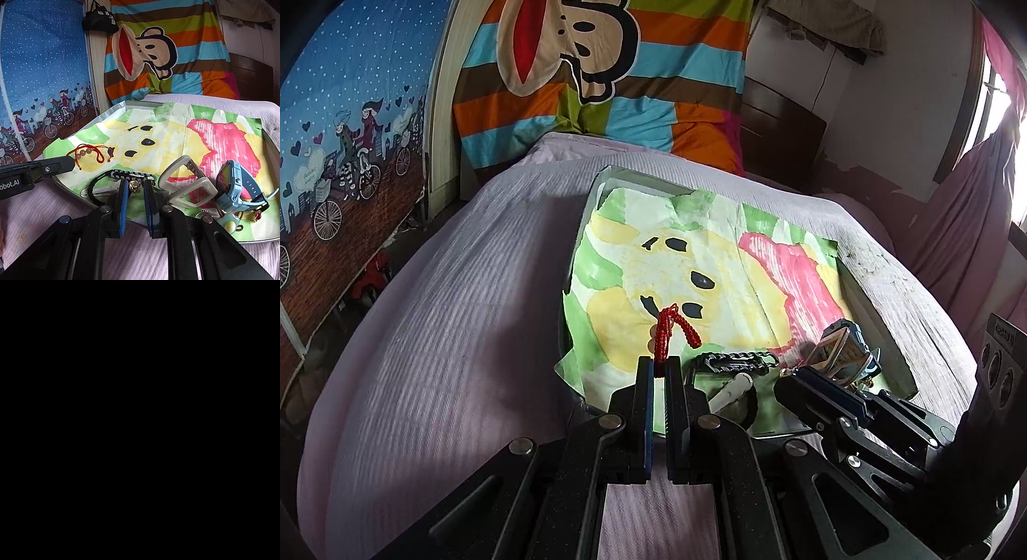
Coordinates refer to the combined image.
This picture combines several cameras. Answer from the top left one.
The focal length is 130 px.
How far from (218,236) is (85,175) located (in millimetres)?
165

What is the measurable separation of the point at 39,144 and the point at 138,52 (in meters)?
1.155

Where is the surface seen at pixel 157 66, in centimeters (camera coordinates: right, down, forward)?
(17.6, -72.0, 115.3)

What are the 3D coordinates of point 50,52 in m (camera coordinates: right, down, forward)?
(-0.571, -0.590, 0.572)

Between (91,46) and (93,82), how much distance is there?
0.368 m

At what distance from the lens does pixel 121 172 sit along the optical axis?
158 millimetres

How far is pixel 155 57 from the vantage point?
1151mm

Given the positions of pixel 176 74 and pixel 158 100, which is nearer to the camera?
pixel 158 100

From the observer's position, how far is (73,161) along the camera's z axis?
14.2 cm

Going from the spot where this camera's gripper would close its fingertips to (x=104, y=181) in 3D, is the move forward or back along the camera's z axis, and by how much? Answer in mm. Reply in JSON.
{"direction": "forward", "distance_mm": 29}

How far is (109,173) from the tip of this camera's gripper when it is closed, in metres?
0.051

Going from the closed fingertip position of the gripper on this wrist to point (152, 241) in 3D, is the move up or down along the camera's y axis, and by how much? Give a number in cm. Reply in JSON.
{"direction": "down", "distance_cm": 4.7}

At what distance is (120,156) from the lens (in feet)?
0.646

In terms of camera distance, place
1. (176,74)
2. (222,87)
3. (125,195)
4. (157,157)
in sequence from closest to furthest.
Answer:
1. (125,195)
2. (157,157)
3. (222,87)
4. (176,74)

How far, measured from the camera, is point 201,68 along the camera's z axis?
1.021 m

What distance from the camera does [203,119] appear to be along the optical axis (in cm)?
25.5

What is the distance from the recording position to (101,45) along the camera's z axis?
1.042 m

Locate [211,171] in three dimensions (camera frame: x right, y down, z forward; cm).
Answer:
(10.1, 4.2, 16.1)

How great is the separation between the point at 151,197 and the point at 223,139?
7.92 inches

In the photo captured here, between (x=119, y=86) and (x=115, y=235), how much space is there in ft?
4.225

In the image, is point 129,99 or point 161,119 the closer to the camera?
point 161,119

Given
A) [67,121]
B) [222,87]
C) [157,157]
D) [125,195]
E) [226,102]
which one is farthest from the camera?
[222,87]

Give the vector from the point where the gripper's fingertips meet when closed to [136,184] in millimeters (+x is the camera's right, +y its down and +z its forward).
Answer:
(-1, 1, 8)

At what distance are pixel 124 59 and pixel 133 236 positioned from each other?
1.354 meters

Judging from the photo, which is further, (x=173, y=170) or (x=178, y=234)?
(x=173, y=170)

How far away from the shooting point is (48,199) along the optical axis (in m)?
0.128

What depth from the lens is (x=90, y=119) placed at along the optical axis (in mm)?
1123
